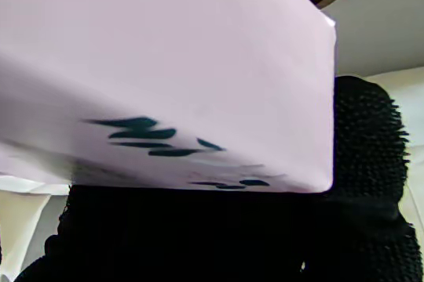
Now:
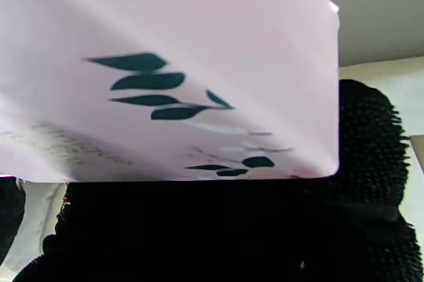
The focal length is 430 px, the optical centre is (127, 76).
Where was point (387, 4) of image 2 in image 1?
[406, 10]
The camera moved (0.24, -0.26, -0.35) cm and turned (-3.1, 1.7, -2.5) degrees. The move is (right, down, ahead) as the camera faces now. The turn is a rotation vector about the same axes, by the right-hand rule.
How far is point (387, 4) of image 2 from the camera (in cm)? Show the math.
In image 1: (406, 10)
Lens distortion: small
Corrected for the turn = (406, 10) rotated by (3.1, -1.7, 2.5) degrees = (394, -1)
Disparity in x = 394 - 387 = 7 px, too small to triangulate
Depth: about 29.8 cm
